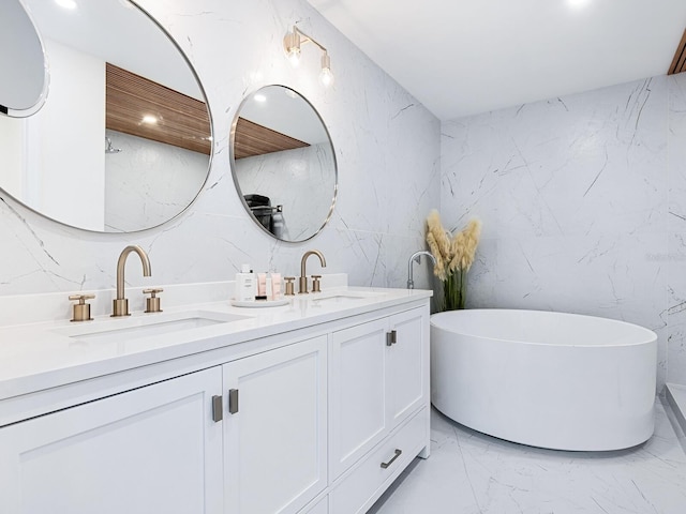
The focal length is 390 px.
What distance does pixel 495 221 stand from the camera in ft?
11.5

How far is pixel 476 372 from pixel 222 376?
1.79 meters

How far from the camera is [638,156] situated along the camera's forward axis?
9.70 feet

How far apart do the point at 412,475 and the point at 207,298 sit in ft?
4.28

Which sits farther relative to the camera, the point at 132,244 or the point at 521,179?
the point at 521,179

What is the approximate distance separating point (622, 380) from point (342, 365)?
1637 millimetres

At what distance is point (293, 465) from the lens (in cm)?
110

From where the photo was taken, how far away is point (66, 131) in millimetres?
1102

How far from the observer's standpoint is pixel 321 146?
2.10 meters

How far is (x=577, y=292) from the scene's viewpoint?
3.16 metres

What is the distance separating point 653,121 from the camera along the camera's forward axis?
2.92 m

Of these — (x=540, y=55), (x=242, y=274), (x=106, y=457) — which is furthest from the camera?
(x=540, y=55)

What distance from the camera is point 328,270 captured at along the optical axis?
85.0 inches

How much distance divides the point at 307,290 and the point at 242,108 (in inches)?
33.8

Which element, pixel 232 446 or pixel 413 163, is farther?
pixel 413 163

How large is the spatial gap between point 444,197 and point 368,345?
8.59ft

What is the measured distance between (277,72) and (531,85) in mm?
2181

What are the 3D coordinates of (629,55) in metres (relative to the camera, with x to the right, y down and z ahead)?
(1.89, -1.33, 2.59)

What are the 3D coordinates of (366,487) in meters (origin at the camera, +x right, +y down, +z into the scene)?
(0.09, 0.87, 1.47)

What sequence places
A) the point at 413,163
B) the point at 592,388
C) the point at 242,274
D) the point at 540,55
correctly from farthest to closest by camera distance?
the point at 413,163 → the point at 540,55 → the point at 592,388 → the point at 242,274

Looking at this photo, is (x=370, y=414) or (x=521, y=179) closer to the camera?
(x=370, y=414)

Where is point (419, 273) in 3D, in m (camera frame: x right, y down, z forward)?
(0.64, 0.14, 3.29)

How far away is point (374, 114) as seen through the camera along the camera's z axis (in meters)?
2.61
